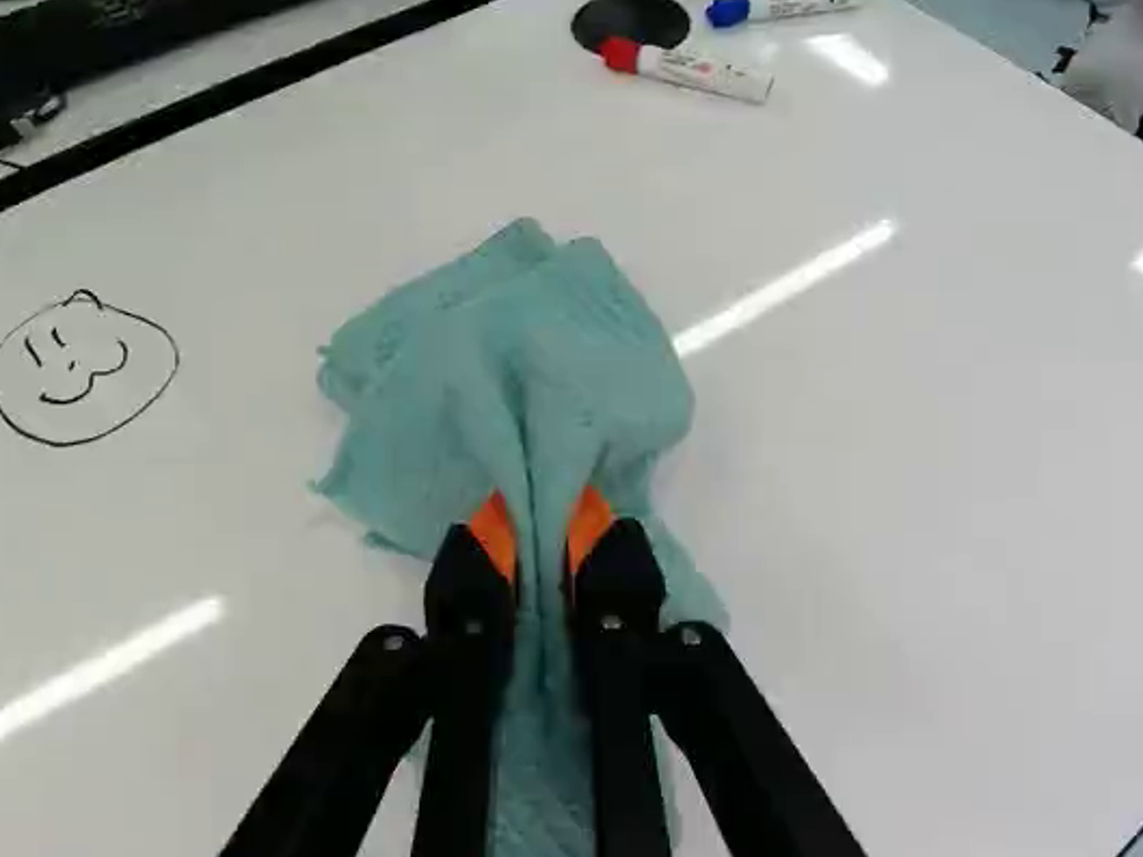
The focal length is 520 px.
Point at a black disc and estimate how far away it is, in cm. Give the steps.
Location: (649, 20)
Opposite edges: (573, 22), (687, 19)
Size in the image = √((687 - 573)² + (22 - 19)²) = 114 px
Real size ≈ 8.7 cm
Distance = focal length × real size / size in the image = 520 × 8.7 / 114 = 39.7 cm
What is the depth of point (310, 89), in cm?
38.2
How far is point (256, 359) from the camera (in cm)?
28.1
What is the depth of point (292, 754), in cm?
9.8
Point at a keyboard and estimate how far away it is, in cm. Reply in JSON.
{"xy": [35, 63], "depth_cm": 37.4}
